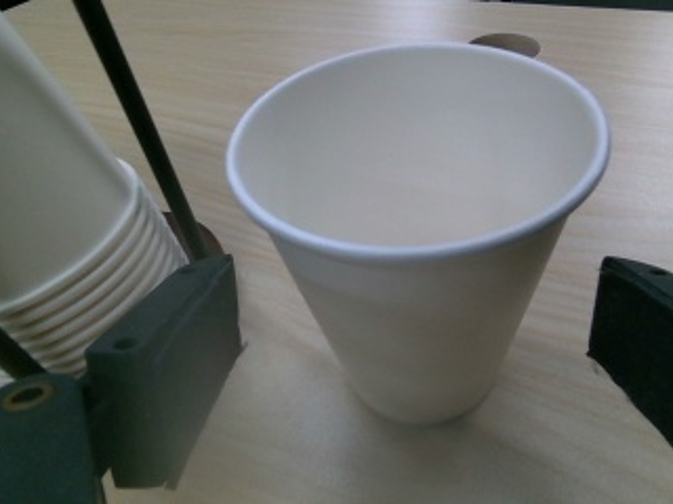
In this picture, how far from the camera is the spot at pixel x=240, y=408? A rough figure will do.
Answer:
Approximately 15 cm
Tell which is farther away: the spot at pixel x=247, y=238 or the spot at pixel x=266, y=469.
Answer:
The spot at pixel x=247, y=238
What depth would a depth sensor at the camera report for the spot at pixel x=64, y=305? A rough figure will do.
Answer:
Approximately 13 cm
